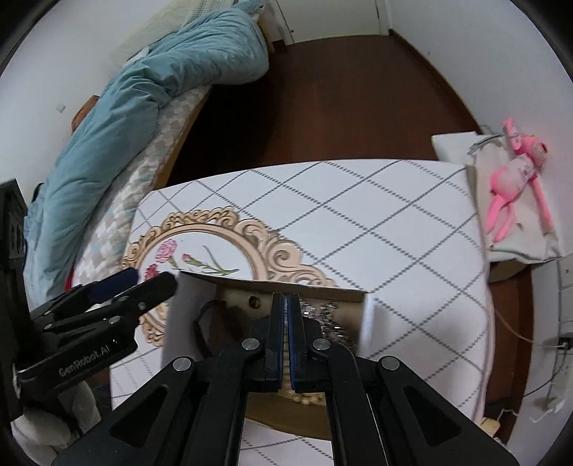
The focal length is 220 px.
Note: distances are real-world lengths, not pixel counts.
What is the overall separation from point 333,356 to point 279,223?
0.203 metres

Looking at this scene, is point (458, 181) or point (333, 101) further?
point (333, 101)

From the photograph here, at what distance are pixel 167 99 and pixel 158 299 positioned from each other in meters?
0.643

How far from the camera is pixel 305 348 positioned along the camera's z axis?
78mm

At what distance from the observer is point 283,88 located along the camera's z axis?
1068 mm

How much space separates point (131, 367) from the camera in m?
0.261

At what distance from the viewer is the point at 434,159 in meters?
0.673

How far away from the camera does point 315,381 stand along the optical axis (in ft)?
0.210

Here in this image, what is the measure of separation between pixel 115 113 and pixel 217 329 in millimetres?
504

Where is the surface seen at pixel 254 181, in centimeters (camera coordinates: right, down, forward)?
(-4.2, -8.6, 29.5)

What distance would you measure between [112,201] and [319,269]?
47.9 centimetres

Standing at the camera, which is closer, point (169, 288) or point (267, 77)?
point (169, 288)

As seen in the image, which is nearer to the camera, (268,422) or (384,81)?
(268,422)

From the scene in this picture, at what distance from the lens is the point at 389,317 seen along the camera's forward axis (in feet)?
0.625

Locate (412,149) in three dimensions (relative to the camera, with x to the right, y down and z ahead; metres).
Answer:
(0.505, -0.372, 0.714)

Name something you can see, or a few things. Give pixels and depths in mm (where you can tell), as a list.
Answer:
- teal duvet [161,90]: 433 mm
- pink plush toy [516,179]
- silver chain [324,317]
- box [183,308]: 201 mm

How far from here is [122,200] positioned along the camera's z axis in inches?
15.33

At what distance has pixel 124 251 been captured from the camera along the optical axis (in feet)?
1.252
